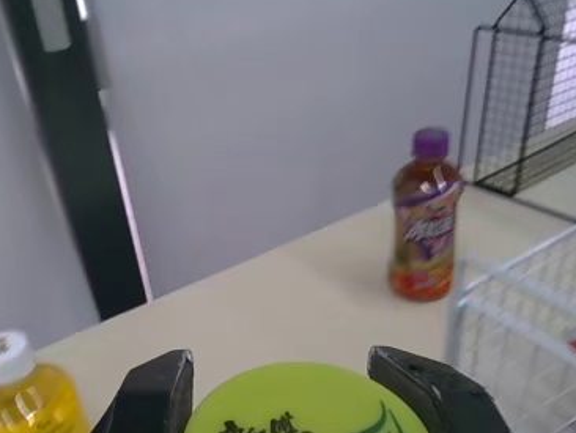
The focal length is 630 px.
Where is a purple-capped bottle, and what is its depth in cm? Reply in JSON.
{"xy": [427, 185], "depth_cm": 51.6}
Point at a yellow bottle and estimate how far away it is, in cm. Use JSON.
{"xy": [29, 410], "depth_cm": 35.2}
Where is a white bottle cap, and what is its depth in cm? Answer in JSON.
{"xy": [3, 358], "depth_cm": 33.7}
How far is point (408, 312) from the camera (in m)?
0.569
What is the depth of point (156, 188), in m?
0.778
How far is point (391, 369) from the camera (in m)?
0.088
